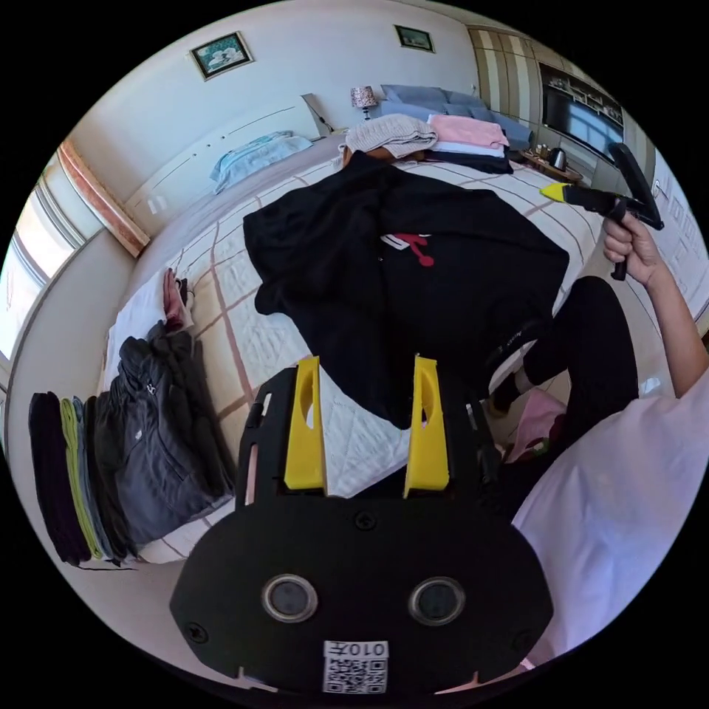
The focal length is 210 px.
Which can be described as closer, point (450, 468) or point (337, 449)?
point (450, 468)

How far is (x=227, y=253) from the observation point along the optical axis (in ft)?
1.392

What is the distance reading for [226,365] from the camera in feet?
0.890

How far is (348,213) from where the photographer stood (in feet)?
1.125

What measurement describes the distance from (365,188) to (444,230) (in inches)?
10.10

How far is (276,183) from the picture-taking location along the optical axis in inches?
24.66

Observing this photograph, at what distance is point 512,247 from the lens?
0.849 feet

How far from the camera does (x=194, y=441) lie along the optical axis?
0.595 ft

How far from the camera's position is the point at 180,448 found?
0.502 feet

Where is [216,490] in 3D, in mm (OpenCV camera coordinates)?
(-144, 132, 159)

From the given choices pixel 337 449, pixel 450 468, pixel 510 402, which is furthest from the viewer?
pixel 510 402

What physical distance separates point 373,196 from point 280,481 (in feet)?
1.616

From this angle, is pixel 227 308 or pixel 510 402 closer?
pixel 227 308

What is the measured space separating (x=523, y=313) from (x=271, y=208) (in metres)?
0.625

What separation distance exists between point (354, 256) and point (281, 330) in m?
0.157

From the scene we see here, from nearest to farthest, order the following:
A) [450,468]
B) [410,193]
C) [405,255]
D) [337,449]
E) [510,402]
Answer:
[450,468]
[337,449]
[405,255]
[410,193]
[510,402]

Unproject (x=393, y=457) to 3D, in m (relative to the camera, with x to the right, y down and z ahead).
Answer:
(0.044, 0.114, 0.229)

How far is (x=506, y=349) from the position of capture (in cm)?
23.2

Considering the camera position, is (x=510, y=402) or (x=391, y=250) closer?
(x=391, y=250)

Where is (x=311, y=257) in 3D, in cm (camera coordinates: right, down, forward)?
(-7.5, -17.4, 31.6)

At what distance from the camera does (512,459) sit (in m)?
0.340

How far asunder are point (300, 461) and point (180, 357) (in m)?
0.302

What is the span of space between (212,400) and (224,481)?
123 mm
